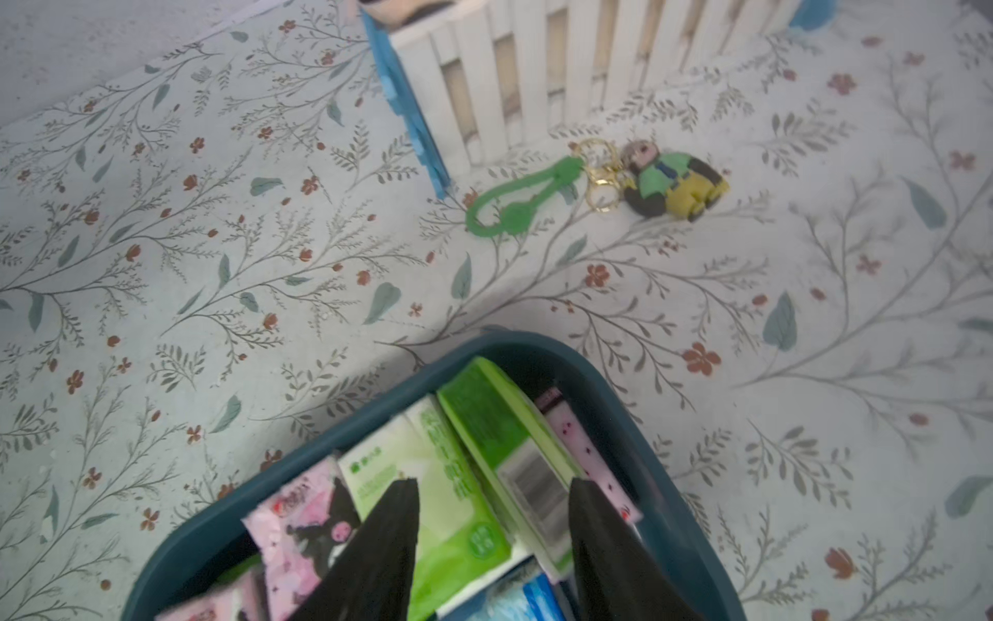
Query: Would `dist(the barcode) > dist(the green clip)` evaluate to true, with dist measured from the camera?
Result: No
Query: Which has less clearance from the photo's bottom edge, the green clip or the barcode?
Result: The barcode
